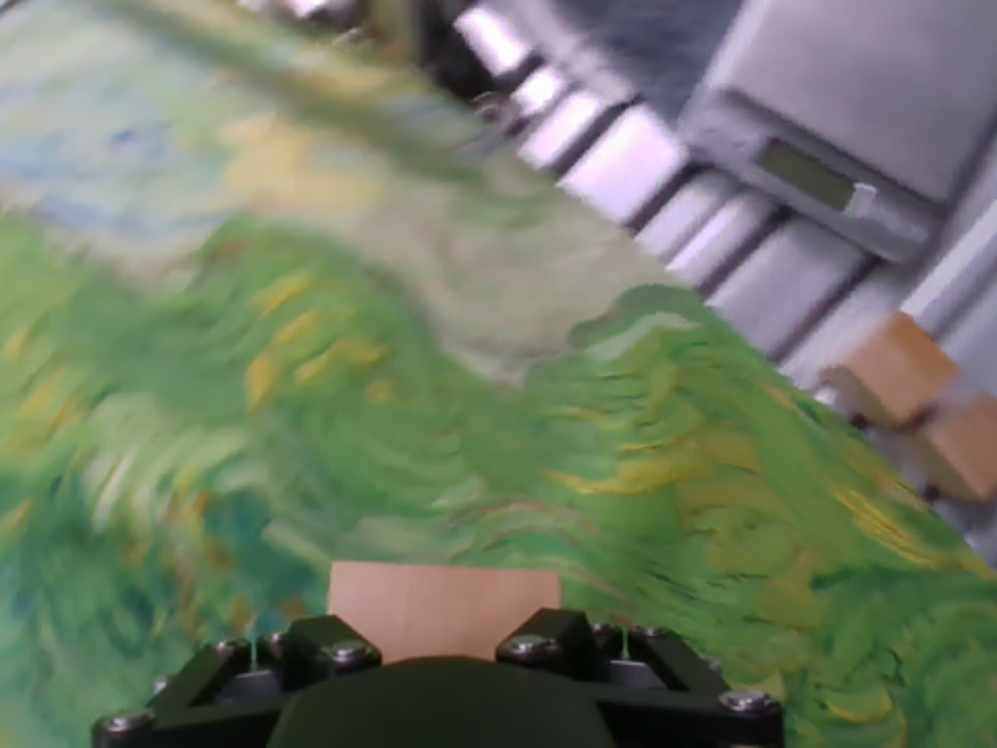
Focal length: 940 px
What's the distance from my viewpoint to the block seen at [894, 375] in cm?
37.9 cm
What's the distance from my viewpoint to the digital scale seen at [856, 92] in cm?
40.2 cm
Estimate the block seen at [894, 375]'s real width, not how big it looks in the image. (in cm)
4.0 cm
